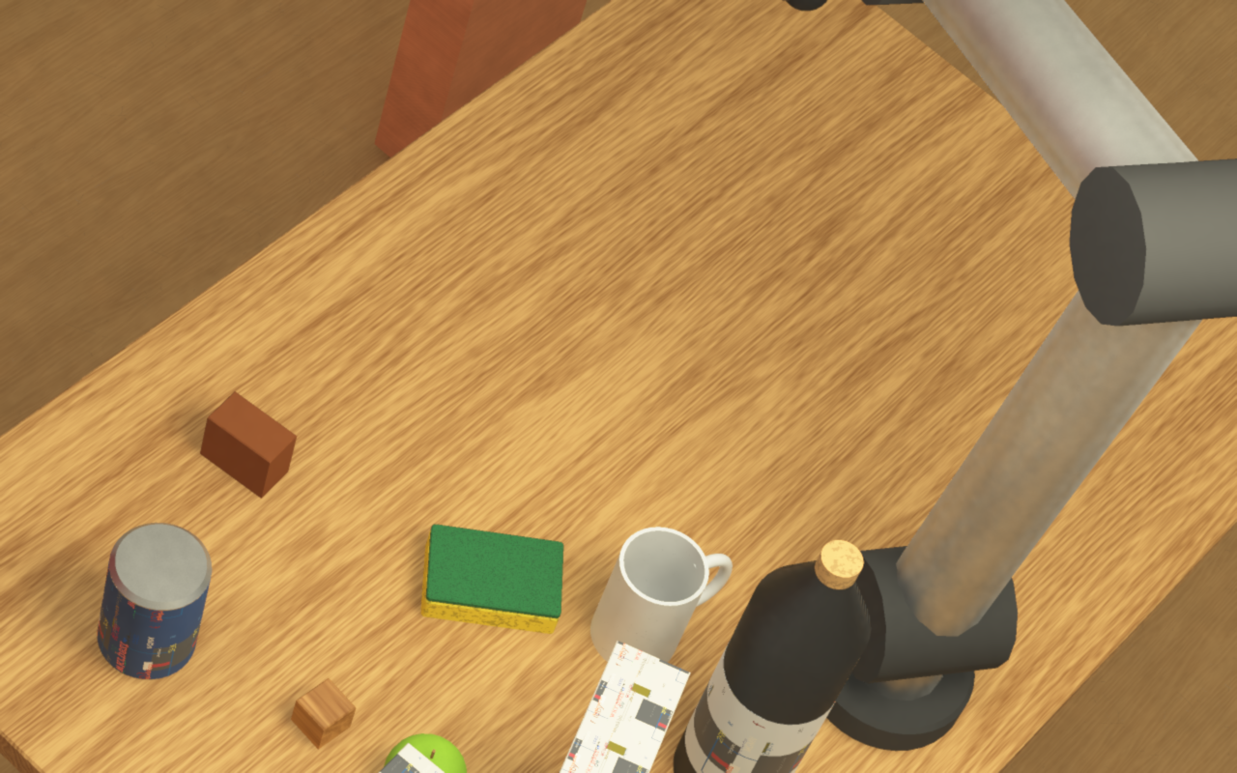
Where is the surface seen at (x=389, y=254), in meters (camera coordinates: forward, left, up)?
(2.541, 0.191, 0.110)

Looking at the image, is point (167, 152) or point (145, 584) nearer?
point (145, 584)

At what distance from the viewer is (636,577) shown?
7.772 ft

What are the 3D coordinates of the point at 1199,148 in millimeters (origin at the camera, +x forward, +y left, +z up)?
(4039, -772, 317)

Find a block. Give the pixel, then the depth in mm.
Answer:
(323, 713), 2241 mm

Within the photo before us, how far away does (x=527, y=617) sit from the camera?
7.681ft

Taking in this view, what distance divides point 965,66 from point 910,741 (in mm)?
1829

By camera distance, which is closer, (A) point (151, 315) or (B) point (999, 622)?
(B) point (999, 622)

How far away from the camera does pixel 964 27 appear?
6.842 ft

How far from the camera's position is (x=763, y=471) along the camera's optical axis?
2.498 metres

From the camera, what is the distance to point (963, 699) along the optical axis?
7.778 ft

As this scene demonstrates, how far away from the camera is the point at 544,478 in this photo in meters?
2.445

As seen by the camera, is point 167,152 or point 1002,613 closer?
point 1002,613

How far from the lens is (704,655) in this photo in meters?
2.382

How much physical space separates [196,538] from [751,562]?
475 millimetres

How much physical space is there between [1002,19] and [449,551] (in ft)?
2.023

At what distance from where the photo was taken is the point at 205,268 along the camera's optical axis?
3.561 metres

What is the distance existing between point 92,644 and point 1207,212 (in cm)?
90.8

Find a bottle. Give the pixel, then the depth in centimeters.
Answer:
(781, 669), 212.5 centimeters
